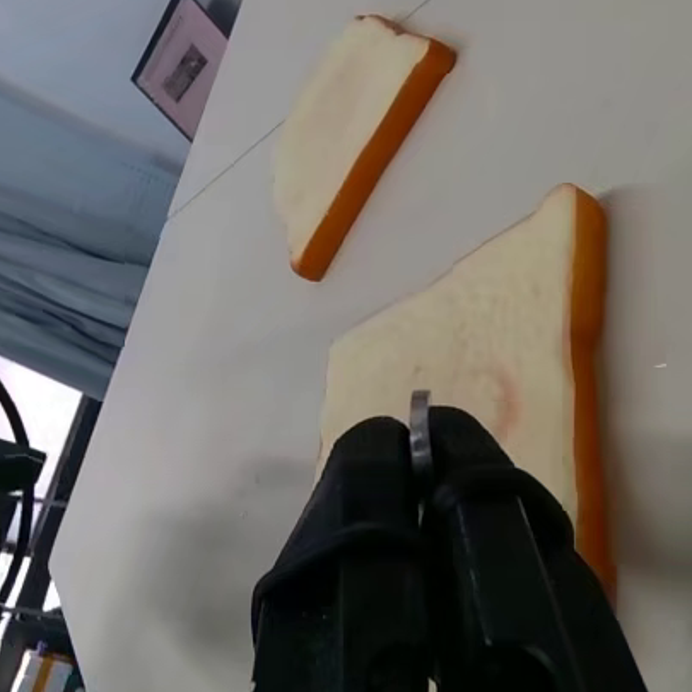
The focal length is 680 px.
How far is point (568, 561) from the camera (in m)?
0.068
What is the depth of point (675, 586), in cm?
12.2
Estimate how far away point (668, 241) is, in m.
0.148
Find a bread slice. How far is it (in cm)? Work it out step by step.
Location: (356, 110)
Opposite edges: (285, 228), (405, 33)
Size in pixels = √((405 − 285)² + (228 − 33)²) = 229 px
Actual size ≈ 10.5 cm
Distance from the camera = focal length × actual size ÷ size in pixels = 680 × 10.5 ÷ 229 = 31.2 cm
